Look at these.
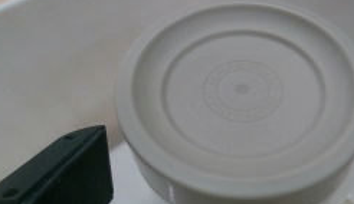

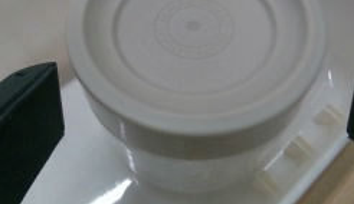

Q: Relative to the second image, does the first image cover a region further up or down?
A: up
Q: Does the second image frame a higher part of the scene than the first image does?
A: no
